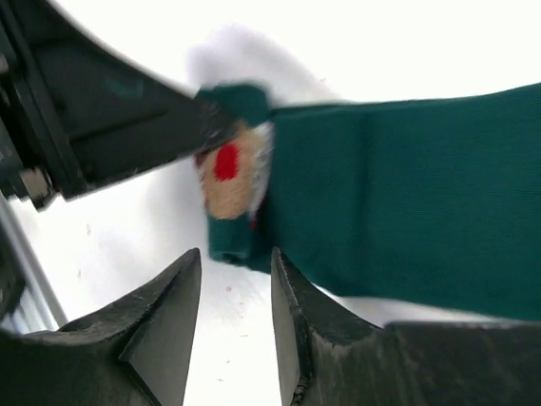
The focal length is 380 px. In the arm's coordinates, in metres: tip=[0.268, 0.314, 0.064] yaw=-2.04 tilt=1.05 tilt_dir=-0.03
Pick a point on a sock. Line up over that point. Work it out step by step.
Sock: at (410, 201)
Going straight down, the gripper lands at: (300, 251)
Gap right in the picture ≈ 0.054 m
Gap up in the picture ≈ 0.024 m
Picture right, in the arm's axes = (cos(yaw), sin(yaw)) = (cos(-2.04), sin(-2.04)) = (-0.452, -0.892)
Picture up, in the arm's axes = (-sin(yaw), cos(yaw)) = (0.892, -0.452)
Move = gap right × picture right + gap up × picture up = 0.054 × (-0.452, -0.892) + 0.024 × (0.892, -0.452) = (-0.003, -0.059) m
Target = tip + move = (0.268, 0.314) + (-0.003, -0.059) = (0.265, 0.255) m
Length of the move = √((-0.003)² + (-0.059)²) = 0.059 m
Lined up before moving (within 0.02 m)? 0.059 ≥ 0.02, so no
